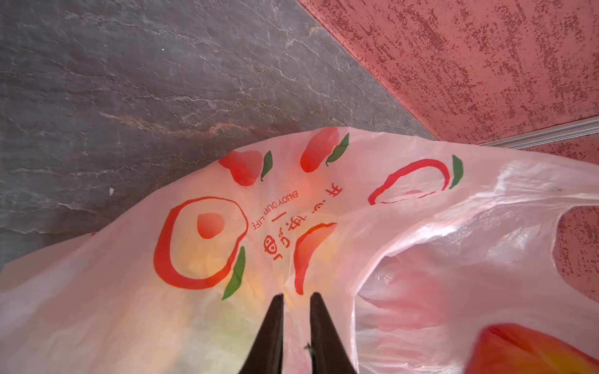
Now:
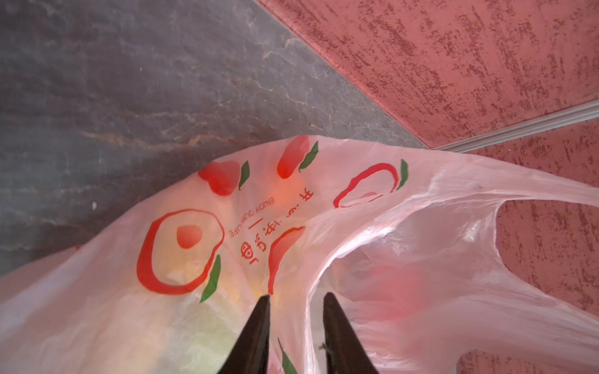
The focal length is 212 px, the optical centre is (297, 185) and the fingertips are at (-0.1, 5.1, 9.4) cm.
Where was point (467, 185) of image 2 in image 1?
[542, 186]
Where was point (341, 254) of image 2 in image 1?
[393, 251]
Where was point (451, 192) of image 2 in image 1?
[521, 194]
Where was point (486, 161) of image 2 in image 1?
[561, 161]
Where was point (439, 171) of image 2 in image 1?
[506, 169]
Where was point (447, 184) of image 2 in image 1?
[515, 184]
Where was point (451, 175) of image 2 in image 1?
[519, 174]
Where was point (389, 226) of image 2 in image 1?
[452, 225]
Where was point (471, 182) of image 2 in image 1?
[547, 184]
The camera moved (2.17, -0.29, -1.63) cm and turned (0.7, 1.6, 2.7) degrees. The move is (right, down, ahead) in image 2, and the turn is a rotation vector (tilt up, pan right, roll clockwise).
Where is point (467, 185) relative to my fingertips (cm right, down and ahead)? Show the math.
Same point in image 1: (542, 186)
Lens distortion: small
Without the rotation = (542, 186) rotated by (-0.7, -1.6, -2.7) degrees = (528, 177)
Shift in x = 528 - 467 = 61 px
Pixels from centre = 528 - 297 = 231 px
Depth = (focal length · move right - pixels from centre · move ahead) / shift = (212 · 2.17 - 231 · (-1.63)) / 61 = (460.04 - (-376.53)) / 61 = 836.57 / 61 = 13.7 cm
Right of the camera = (x - centre x) · depth / focal length = (467 - 297) · 13.7 / 212 = 11.0 cm
Down from the camera = (y - centre y) · depth / focal length = (185 - 185) · 13.7 / 212 = 0.0 cm
Offset = (right, down, depth) - fingertips = (11.0, 0.0, 13.7) - (-0.1, 5.1, 9.4) = (11.1, -5.1, 4.3) cm
Between the fingers? no
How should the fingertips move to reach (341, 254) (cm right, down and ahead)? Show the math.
Same point in image 1: (393, 251)
Lens distortion: small
Without the rotation = (393, 251) rotated by (-0.7, -1.6, -2.7) degrees = (389, 249)
Shift in x = 389 - 341 = 48 px
Pixels from centre = 389 - 297 = 92 px
Depth = (focal length · move right - pixels from centre · move ahead) / shift = (212 · 2.17 - 92 · (-1.63)) / 48 = (460.04 - (-149.96)) / 48 = 610 / 48 = 12.7 cm
Right of the camera ≈ 2.7 cm
Down from the camera ≈ 3.9 cm
Offset = (right, down, depth) - fingertips = (2.7, 3.9, 12.7) - (-0.1, 5.1, 9.4) = (2.8, -1.2, 3.3) cm
Between the fingers? no
